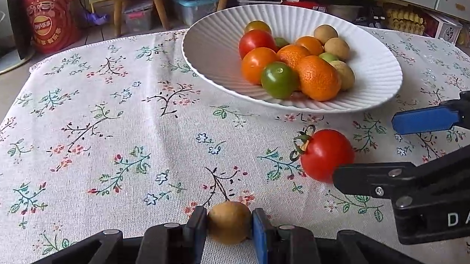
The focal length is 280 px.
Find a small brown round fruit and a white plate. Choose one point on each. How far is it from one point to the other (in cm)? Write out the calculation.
Small brown round fruit: pixel (229, 218), depth ≈ 13.9 cm
White plate: pixel (210, 43), depth ≈ 25.6 cm
Offset across the image ≈ 13.9 cm
Depth offset = 25.6 - 13.9 = 11.7 cm
Total distance = sqrt(offset across the image^2 + depth offset^2) = sqrt(13.9^2 + 11.7^2) = 18.2 cm
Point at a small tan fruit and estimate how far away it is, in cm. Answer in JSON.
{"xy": [335, 46], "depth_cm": 24.5}
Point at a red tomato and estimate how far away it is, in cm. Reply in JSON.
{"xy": [256, 38], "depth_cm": 23.2}
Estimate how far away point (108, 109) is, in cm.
23.4
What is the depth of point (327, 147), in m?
0.165
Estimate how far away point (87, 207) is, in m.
0.166
